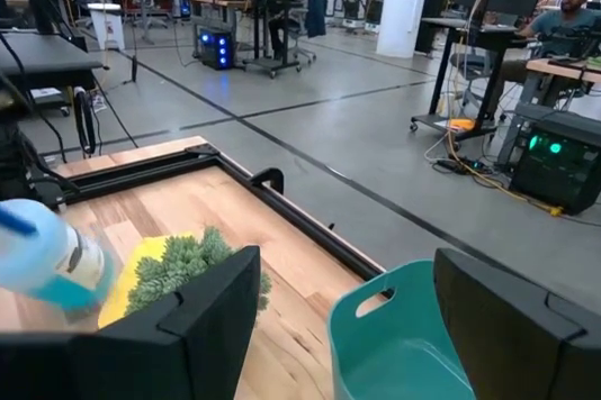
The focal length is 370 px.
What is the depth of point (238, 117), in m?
3.582
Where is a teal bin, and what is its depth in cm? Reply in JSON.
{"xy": [395, 360], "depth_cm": 44.0}
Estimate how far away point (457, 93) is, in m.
3.569
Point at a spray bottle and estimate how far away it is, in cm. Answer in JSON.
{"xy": [23, 252], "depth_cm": 35.3}
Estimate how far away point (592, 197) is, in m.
2.446
